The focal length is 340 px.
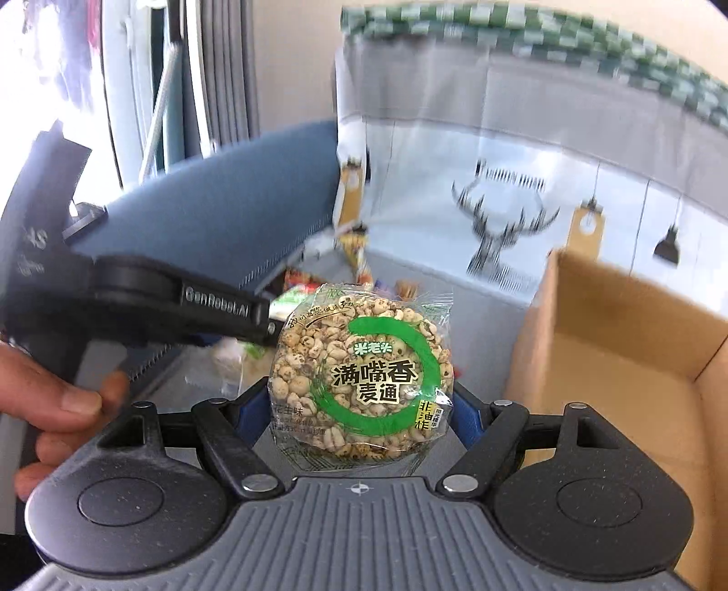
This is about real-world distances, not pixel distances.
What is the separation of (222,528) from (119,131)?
1188 mm

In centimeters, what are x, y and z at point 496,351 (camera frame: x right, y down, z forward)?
(15.7, 5.3, 37.1)

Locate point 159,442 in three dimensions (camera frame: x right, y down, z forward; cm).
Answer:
(-4.8, 3.3, 6.6)

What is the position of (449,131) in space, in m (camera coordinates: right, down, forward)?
(0.155, -0.304, 0.526)

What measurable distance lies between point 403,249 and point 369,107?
28.2 centimetres

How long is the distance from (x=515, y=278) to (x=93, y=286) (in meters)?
0.513

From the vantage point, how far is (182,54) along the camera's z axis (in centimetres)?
54.2

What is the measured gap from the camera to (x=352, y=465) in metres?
0.108

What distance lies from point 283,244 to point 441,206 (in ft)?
0.903

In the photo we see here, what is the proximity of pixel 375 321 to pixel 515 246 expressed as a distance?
47.4 cm

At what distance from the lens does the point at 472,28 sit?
0.411 metres

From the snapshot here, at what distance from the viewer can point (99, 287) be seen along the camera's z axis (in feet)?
0.307

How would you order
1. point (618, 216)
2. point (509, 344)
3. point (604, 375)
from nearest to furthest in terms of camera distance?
1. point (604, 375)
2. point (509, 344)
3. point (618, 216)

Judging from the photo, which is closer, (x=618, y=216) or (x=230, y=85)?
(x=618, y=216)

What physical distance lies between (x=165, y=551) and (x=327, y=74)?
964mm

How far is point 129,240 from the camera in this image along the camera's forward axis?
0.266 m

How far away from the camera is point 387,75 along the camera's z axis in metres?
0.527

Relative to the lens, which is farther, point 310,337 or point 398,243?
point 398,243

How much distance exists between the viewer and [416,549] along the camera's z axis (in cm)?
4.1

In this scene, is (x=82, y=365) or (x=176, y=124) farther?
(x=176, y=124)

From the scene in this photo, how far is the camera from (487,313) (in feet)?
1.376

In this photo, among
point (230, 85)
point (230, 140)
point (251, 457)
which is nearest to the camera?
point (251, 457)
